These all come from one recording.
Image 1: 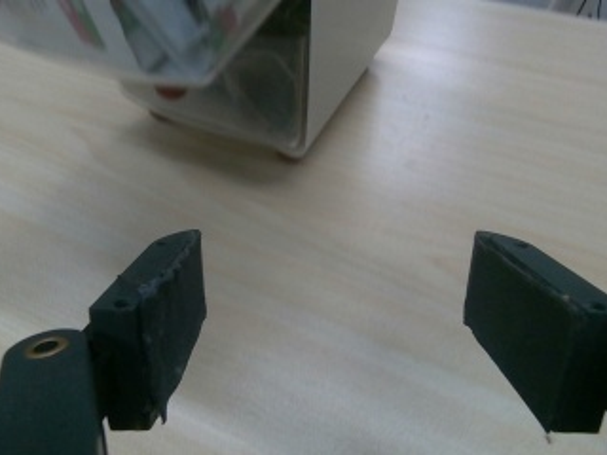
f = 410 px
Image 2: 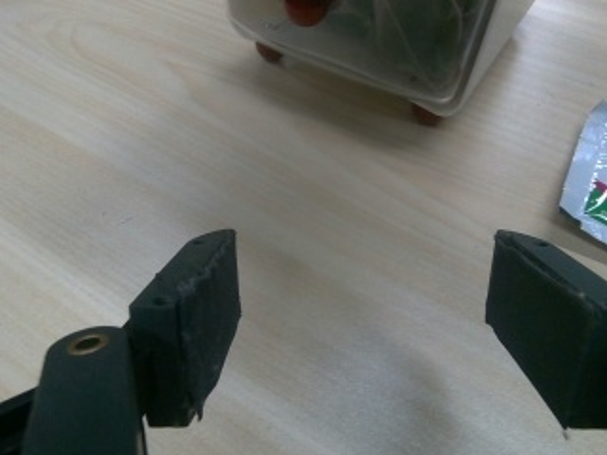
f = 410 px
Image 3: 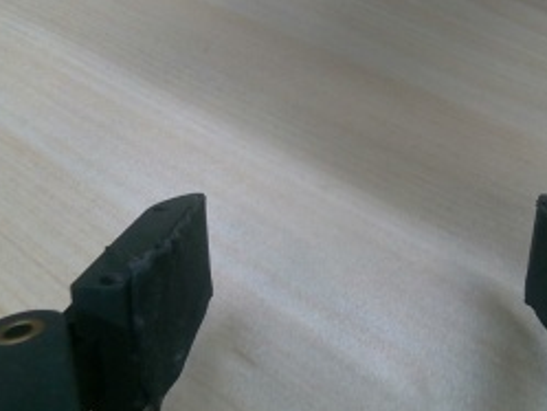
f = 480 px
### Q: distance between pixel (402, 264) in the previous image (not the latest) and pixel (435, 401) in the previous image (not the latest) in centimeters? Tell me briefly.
roughly 4.8 centimetres

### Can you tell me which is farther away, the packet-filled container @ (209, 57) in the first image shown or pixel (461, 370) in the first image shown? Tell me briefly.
It's pixel (461, 370) in the first image shown.

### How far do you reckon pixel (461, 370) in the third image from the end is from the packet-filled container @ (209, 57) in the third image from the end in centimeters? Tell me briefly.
~15.0 centimetres

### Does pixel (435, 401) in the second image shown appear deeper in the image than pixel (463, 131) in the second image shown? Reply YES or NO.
NO

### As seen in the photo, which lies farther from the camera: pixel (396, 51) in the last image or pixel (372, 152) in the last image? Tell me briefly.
Pixel (396, 51) in the last image is further away.

